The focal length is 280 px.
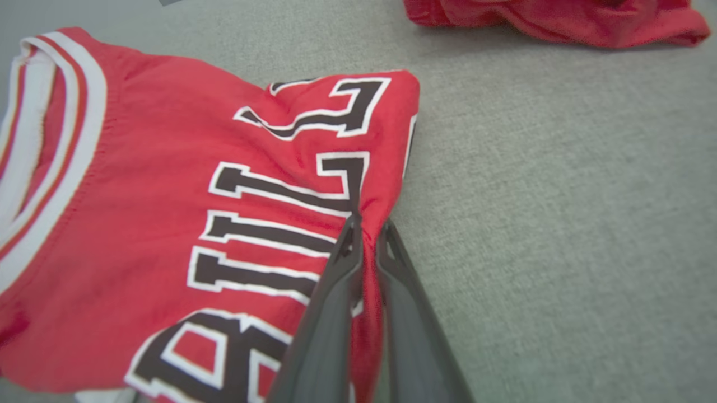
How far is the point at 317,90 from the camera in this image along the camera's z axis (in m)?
0.106

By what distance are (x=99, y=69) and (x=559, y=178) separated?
0.684ft

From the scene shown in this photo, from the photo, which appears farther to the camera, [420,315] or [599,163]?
[599,163]

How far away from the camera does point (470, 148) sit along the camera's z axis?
0.115 meters

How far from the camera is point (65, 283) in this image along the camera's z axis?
91 mm

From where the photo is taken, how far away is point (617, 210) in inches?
3.58

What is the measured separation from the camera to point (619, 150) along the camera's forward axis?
10.0cm

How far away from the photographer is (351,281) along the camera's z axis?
7.1 cm

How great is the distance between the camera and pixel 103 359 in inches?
3.23

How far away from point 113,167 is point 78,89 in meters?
0.054

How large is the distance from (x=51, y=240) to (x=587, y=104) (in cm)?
21.9

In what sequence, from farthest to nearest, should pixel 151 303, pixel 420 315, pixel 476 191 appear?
pixel 476 191
pixel 151 303
pixel 420 315

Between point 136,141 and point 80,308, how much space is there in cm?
6.4

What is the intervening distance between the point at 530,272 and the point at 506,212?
0.022 meters

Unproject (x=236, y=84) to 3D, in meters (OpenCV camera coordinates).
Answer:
(-0.054, -0.051, 0.121)

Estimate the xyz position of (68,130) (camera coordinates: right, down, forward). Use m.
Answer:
(-0.126, -0.030, 0.114)

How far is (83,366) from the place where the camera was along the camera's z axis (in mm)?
82

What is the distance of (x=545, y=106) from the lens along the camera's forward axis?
0.118 metres

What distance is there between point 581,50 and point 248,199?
0.171 metres

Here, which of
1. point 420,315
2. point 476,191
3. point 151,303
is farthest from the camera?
point 476,191

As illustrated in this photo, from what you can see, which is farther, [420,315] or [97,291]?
[97,291]

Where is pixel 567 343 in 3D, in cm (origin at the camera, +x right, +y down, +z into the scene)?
(6.0, 4.1, 7.7)
